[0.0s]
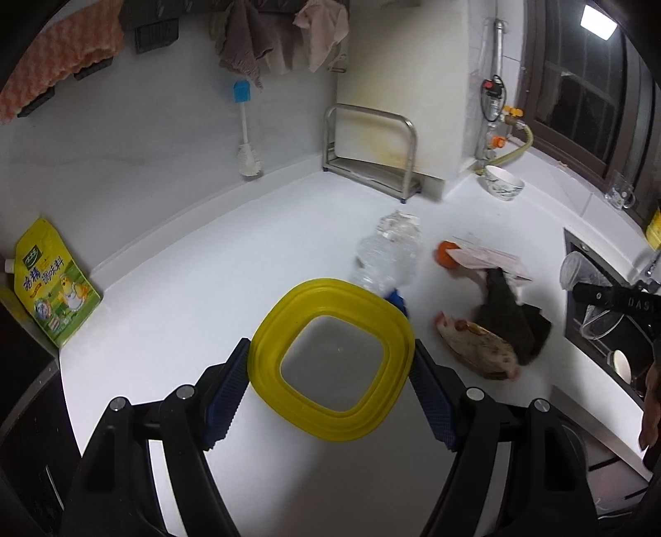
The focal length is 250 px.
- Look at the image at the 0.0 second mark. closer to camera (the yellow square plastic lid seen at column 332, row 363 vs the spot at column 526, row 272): yellow square plastic lid seen at column 332, row 363
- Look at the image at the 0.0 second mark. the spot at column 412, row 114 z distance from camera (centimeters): 36
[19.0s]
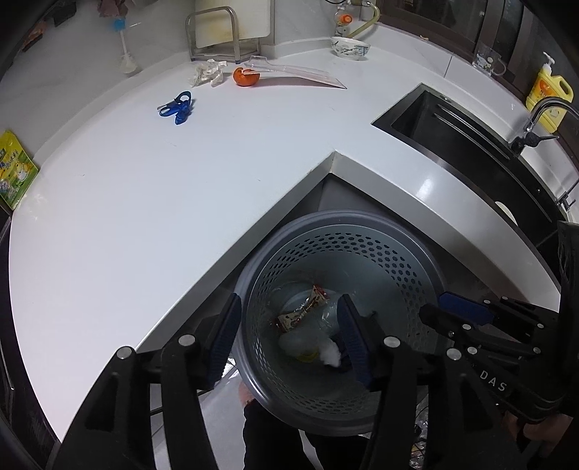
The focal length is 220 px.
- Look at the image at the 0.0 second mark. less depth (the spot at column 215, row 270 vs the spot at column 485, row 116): spot at column 215, row 270
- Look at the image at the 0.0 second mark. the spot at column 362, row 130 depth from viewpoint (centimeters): 44
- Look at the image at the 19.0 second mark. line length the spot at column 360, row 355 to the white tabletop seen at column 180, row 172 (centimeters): 23
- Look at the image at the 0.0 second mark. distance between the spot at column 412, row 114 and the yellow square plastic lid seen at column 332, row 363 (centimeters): 41
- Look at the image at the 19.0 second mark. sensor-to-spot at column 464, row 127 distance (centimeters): 40
